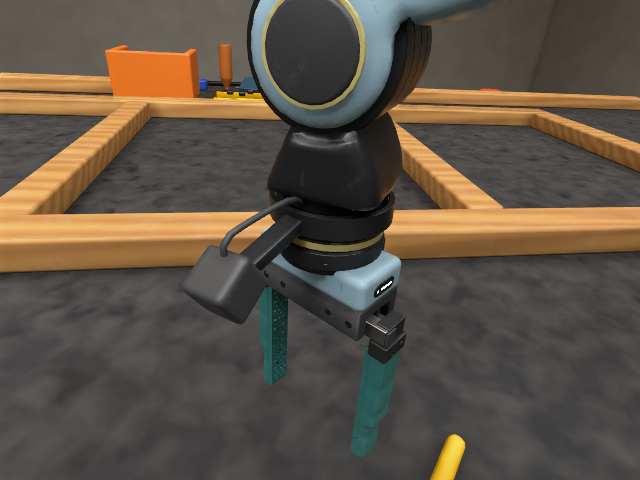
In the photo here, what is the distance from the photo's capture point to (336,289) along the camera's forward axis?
0.22m

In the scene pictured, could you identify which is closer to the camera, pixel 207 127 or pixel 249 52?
pixel 249 52

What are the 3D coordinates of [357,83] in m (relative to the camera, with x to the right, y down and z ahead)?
(0.015, -0.061, 0.156)

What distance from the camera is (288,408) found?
431 millimetres

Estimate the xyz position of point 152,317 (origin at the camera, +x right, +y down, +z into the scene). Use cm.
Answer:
(-22.7, 10.5, 54.3)

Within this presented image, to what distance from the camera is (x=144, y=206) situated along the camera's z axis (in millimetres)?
836

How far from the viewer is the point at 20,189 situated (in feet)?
2.39

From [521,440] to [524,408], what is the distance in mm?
45

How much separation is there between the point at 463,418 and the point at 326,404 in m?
0.15

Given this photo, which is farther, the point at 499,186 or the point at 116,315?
the point at 499,186

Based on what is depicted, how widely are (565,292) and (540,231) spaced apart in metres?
0.12

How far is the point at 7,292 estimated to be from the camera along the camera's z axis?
1.873 ft

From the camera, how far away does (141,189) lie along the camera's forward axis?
0.91m

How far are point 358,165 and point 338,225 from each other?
0.03 meters

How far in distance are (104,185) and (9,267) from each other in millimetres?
363

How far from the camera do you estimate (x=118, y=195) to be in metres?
0.88

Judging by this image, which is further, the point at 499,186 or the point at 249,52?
the point at 499,186

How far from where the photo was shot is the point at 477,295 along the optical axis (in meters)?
0.63

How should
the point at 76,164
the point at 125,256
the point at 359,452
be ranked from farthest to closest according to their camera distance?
the point at 76,164, the point at 125,256, the point at 359,452

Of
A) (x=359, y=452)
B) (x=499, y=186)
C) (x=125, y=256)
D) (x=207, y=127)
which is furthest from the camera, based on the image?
(x=207, y=127)

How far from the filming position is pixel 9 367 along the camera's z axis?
17.98 inches

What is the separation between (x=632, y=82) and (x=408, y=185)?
15.541 ft

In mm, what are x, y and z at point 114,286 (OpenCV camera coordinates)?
(-306, 69, 597)
